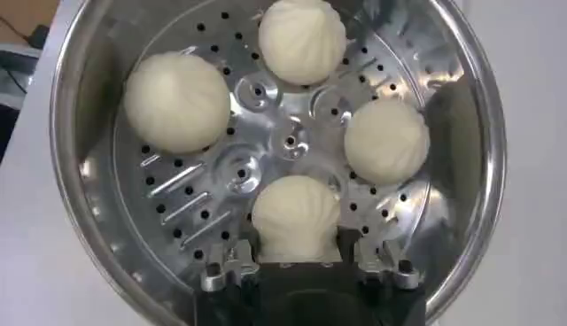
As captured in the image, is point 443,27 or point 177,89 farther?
point 443,27

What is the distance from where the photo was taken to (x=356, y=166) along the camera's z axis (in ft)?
0.807

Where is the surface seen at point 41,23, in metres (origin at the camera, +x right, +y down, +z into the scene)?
(-0.880, -0.517, 1.029)

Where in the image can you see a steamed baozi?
(295, 215)

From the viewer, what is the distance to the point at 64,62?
157 mm

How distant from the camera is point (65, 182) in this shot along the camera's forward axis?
0.147 metres

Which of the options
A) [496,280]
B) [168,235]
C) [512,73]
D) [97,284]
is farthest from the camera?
[512,73]

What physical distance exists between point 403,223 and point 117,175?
0.779ft

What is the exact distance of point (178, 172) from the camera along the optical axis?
0.228m

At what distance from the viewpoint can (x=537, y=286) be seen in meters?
0.405

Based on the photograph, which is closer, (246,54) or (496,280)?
(246,54)

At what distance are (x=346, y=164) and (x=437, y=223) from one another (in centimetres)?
8.8

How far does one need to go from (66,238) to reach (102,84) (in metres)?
0.239

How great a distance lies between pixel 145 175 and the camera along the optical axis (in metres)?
0.222

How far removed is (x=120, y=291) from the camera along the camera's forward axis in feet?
0.471

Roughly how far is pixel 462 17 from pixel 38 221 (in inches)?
18.65

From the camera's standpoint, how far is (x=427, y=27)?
23.2 centimetres

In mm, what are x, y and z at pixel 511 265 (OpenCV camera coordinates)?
(325, 141, 410)
